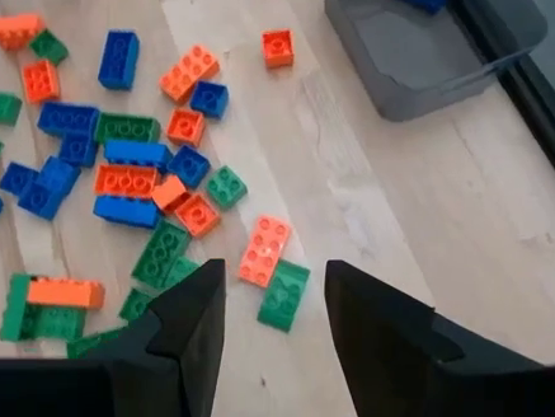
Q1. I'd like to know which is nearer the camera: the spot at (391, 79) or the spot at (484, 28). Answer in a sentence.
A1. When the spot at (391, 79) and the spot at (484, 28) are compared by distance to the camera, the closer is the spot at (391, 79).

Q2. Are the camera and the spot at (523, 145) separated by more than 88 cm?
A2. nope

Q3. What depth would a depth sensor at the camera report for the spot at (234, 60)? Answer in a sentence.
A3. The depth of the spot at (234, 60) is 46.3 cm.

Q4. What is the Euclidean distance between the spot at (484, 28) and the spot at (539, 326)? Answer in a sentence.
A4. The estimated distance from the spot at (539, 326) to the spot at (484, 28) is 29.2 cm.

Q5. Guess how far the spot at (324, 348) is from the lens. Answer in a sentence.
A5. Along the camera's viewing axis, the spot at (324, 348) is 38.5 cm out.

